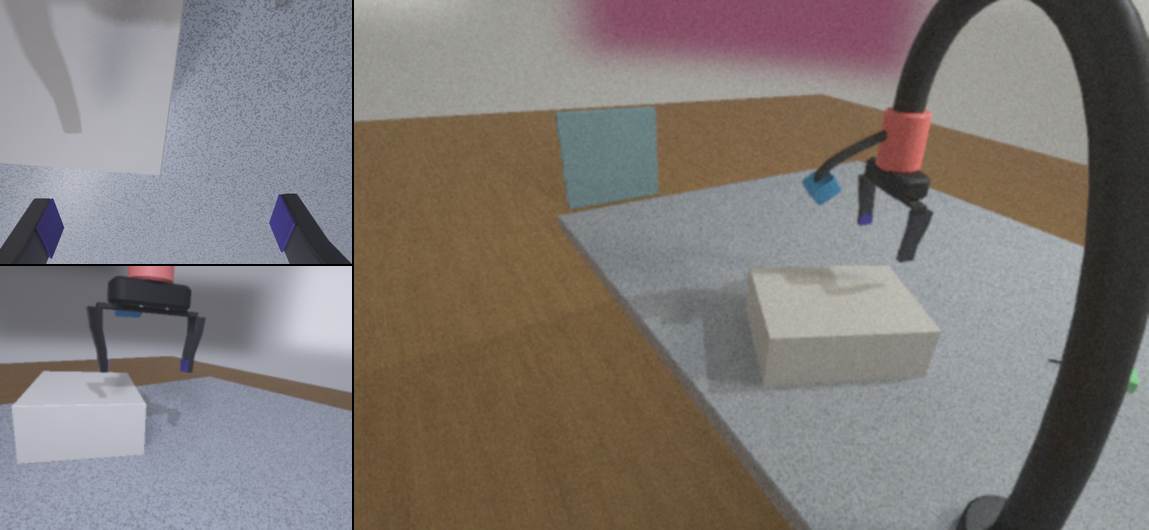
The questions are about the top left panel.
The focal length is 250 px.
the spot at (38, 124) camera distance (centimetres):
14.1
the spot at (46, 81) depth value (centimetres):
12.6
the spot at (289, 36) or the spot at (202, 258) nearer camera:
spot at (289, 36)
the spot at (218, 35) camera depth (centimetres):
18.9
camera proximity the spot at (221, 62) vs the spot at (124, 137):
spot at (124, 137)
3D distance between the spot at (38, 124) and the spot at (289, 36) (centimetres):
18.7
